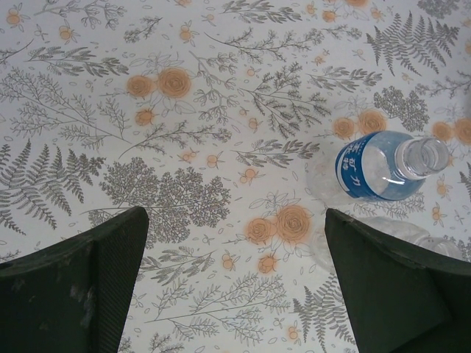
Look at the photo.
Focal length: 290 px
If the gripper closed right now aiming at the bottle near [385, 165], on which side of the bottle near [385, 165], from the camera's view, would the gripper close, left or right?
left

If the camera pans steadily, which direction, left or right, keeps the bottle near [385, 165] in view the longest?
right

